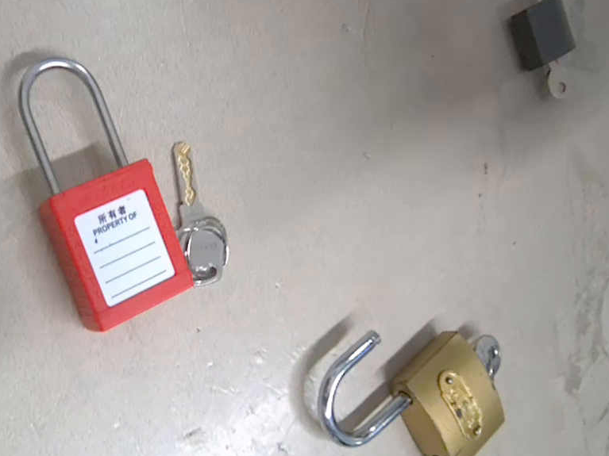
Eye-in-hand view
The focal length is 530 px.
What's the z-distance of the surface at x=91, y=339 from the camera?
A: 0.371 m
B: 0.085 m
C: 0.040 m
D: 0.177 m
D: 0.177 m
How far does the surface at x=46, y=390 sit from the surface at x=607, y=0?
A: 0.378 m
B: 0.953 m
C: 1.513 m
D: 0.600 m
A: 0.378 m
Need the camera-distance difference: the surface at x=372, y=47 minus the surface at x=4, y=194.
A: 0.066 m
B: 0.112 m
B: 0.112 m
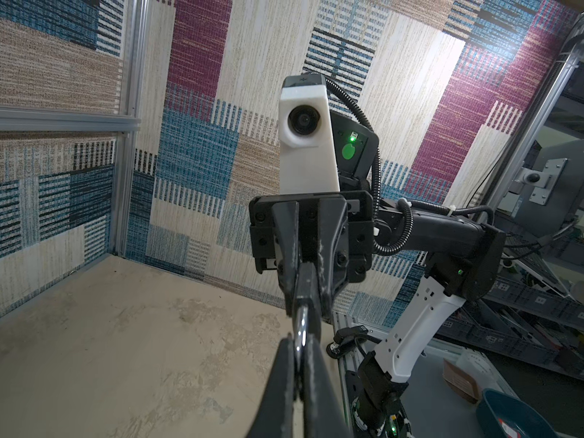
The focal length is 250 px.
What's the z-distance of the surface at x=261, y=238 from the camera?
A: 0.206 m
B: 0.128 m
A: 0.206 m
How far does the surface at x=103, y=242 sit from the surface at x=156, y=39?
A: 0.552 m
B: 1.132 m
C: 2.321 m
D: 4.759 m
A: 0.552 m
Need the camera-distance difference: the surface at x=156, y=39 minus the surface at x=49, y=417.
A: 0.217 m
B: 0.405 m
A: 0.217 m
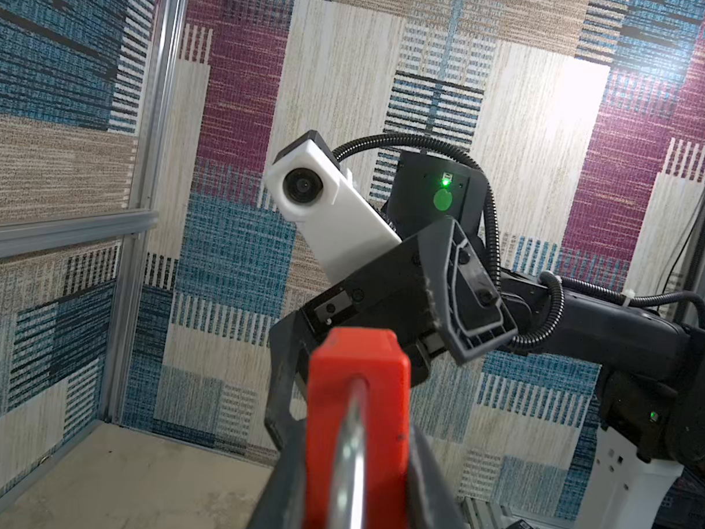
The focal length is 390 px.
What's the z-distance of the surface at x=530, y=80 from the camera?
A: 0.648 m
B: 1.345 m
A: 0.648 m
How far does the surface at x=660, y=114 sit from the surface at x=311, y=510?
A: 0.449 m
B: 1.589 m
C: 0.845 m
C: 0.845 m
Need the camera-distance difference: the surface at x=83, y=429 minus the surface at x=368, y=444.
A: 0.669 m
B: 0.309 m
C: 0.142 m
A: 0.669 m
